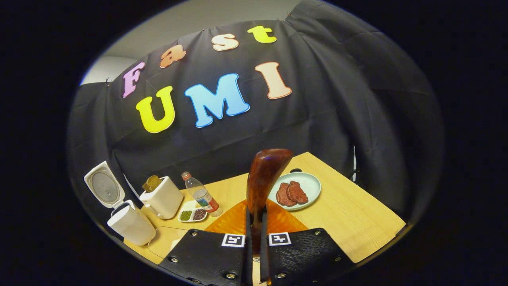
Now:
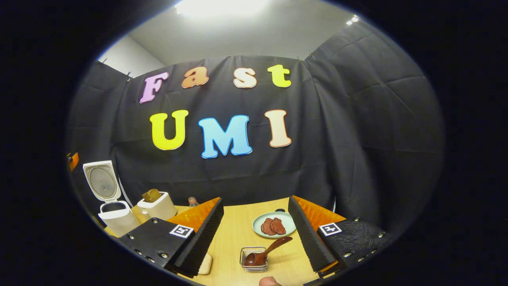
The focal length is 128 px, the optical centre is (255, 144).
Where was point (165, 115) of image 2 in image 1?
[150, 98]
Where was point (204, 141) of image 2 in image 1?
[195, 110]
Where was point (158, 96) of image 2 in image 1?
[139, 84]
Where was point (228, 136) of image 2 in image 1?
[219, 97]
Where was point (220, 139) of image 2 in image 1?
[212, 103]
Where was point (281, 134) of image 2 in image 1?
[278, 85]
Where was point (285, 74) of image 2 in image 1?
[267, 32]
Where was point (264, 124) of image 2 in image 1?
[257, 78]
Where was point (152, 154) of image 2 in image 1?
[147, 141]
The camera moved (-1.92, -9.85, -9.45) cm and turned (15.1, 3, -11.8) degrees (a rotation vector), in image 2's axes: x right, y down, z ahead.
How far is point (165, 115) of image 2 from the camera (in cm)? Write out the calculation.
In image 1: (150, 98)
Lens distortion: too large to triangulate
Depth ≈ 76.1 cm
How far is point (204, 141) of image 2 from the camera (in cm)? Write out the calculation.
In image 1: (195, 110)
Lens distortion: too large to triangulate
Depth ≈ 80.9 cm
